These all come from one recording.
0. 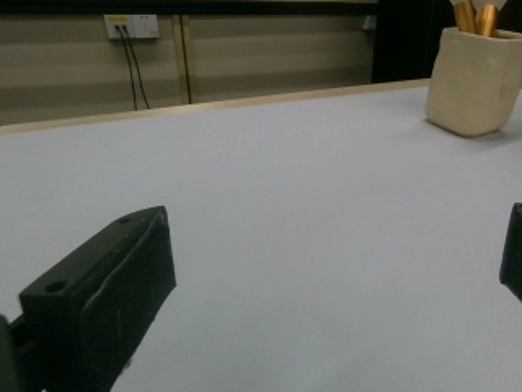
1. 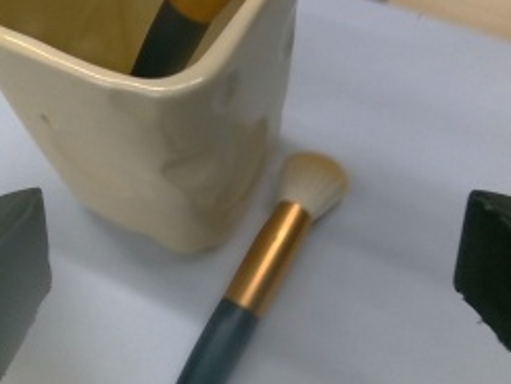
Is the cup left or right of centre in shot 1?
left

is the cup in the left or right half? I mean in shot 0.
right

